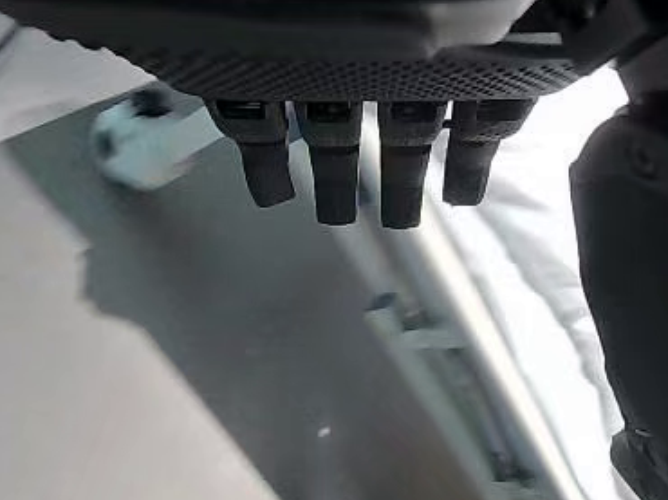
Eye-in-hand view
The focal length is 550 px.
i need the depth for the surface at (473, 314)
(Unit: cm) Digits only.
42.4
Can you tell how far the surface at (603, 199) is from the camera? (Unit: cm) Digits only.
6.7
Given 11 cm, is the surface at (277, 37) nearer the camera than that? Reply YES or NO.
YES
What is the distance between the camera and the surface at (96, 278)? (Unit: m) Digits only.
0.717
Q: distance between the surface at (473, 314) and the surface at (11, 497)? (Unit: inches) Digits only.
21.6
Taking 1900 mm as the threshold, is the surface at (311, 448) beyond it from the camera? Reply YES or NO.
NO
